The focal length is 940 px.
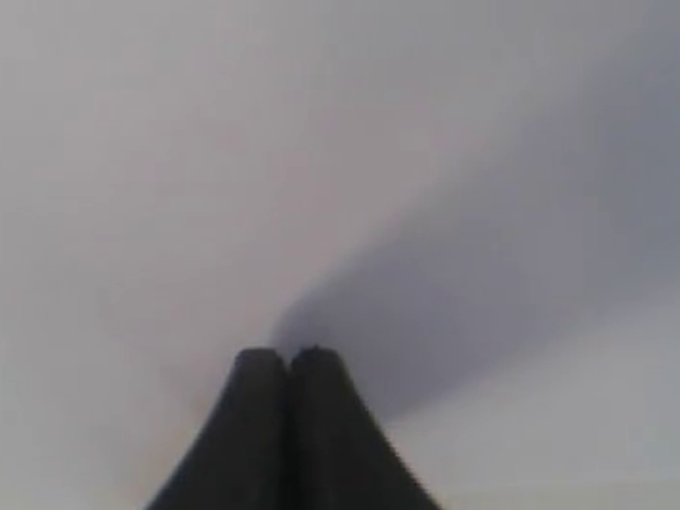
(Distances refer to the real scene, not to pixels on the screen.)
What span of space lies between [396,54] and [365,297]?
0.108 ft

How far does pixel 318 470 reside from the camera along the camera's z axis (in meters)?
0.09

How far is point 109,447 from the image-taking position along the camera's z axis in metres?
0.13

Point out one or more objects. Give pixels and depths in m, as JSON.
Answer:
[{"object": "paper", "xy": [144, 39], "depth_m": 0.110}]

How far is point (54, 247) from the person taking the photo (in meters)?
0.12

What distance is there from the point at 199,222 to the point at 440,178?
3.3 cm

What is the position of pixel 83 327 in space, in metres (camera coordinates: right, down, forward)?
(-0.033, 0.009, 0.119)

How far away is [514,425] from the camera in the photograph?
14.2 cm

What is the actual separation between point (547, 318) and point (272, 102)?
0.169ft

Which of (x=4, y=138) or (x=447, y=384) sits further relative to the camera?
(x=447, y=384)

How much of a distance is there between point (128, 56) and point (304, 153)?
26 mm

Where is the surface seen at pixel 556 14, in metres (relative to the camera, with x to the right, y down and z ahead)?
(0.029, -0.032, 0.125)

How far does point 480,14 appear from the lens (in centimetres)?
12.2

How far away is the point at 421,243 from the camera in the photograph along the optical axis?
12.9 centimetres

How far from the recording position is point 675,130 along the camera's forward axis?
13.5 centimetres

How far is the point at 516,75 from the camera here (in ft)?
0.41

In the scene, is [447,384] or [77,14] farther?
[447,384]
